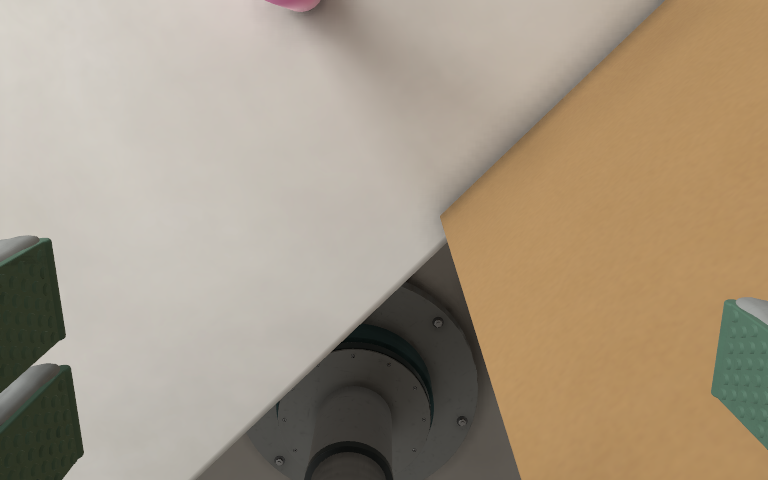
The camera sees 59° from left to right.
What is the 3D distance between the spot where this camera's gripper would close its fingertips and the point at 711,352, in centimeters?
14.9

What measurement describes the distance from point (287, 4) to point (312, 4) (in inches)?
3.75

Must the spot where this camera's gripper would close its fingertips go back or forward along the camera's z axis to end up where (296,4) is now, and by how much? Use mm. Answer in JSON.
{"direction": "forward", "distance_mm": 399}

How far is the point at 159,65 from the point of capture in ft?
2.267

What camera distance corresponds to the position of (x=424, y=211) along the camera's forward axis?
733mm

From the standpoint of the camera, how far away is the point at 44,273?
0.527 feet

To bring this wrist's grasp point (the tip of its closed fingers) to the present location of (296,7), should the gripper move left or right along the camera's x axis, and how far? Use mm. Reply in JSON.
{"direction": "left", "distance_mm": 79}

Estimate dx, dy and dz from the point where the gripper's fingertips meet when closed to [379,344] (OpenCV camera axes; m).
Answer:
(-0.012, 0.195, 1.278)

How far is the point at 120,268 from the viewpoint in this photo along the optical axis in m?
0.752

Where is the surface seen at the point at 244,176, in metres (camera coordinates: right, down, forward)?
(-0.148, -0.067, 0.723)

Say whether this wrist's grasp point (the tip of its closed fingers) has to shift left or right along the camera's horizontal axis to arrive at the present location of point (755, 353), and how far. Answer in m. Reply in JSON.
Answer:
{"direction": "right", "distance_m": 0.083}

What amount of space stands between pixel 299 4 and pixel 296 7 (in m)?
0.018

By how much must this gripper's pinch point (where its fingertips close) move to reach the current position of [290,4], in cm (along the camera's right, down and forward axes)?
(-7.9, -22.0, 38.3)

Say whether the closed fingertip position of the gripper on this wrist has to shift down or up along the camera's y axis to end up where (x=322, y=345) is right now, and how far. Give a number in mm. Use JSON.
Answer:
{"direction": "down", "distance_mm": 93}

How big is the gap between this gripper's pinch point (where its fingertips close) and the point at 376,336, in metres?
1.306

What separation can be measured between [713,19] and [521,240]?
23.1 centimetres

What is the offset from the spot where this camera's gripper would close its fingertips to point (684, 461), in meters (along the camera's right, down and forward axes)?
(0.099, 0.047, 0.056)

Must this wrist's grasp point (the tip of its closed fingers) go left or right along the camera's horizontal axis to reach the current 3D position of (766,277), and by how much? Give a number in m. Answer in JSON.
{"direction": "right", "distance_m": 0.147}

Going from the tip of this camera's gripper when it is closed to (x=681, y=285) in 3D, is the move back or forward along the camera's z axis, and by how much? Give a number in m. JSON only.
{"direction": "forward", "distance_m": 0.131}

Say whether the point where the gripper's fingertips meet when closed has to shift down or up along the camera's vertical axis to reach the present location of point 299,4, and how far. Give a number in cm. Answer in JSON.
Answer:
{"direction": "up", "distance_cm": 22.9}
